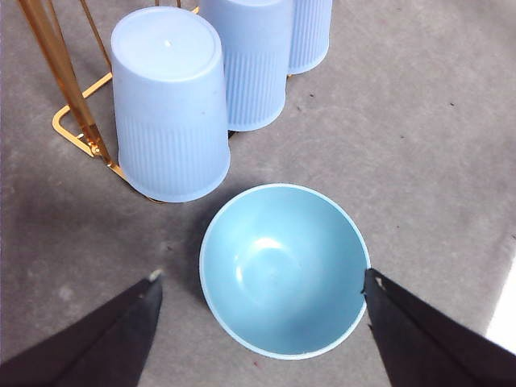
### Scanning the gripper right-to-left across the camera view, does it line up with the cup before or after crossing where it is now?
After.

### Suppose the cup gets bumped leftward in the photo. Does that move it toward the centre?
No.

